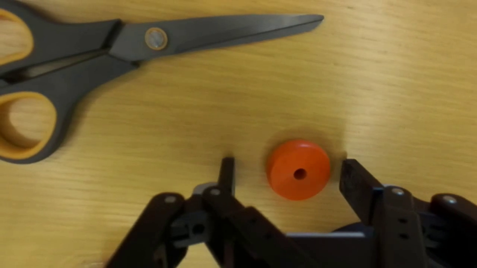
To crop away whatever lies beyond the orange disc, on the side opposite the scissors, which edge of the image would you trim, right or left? right
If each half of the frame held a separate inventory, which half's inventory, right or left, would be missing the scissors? right
